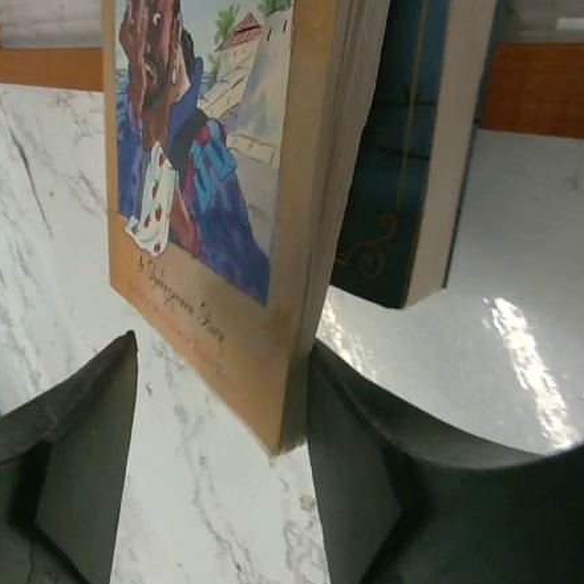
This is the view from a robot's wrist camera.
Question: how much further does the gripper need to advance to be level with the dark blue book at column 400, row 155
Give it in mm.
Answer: 16 mm

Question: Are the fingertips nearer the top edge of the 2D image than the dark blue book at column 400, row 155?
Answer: no

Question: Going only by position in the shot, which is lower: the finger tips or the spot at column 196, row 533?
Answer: the spot at column 196, row 533

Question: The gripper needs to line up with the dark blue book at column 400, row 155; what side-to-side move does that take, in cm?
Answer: 4.2 cm right

